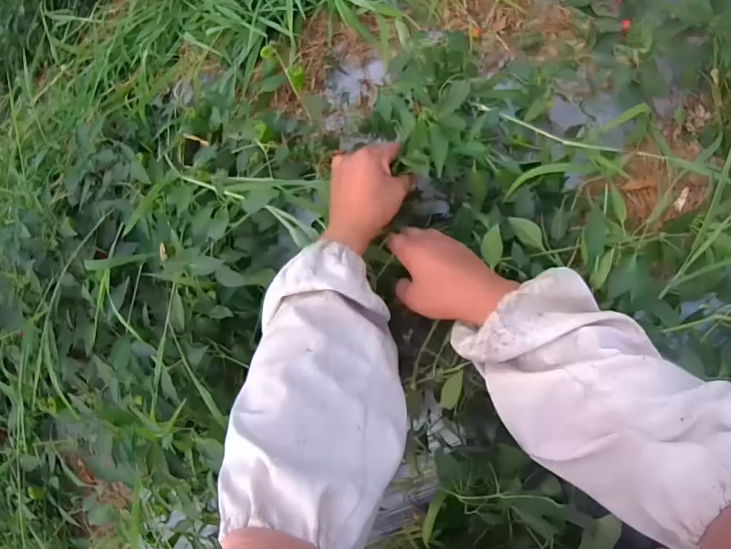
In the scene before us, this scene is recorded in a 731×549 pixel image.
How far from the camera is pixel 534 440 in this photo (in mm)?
324

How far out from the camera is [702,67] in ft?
1.48

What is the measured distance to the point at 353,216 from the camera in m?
0.44

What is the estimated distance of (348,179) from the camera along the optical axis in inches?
17.58

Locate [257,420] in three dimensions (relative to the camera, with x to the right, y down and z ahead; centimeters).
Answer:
(-8.5, 10.5, 31.2)

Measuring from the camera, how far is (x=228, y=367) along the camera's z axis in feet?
1.90

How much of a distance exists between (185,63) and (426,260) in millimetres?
632

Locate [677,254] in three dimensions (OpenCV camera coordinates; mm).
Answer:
(339, -22, 403)

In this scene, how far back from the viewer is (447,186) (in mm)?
528

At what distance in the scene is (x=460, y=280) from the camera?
1.275 ft

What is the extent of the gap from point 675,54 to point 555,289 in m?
0.48

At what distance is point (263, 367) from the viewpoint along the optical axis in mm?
342

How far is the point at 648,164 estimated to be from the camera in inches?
20.28

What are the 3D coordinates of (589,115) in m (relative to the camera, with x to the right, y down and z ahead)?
(0.298, -0.222, 0.528)
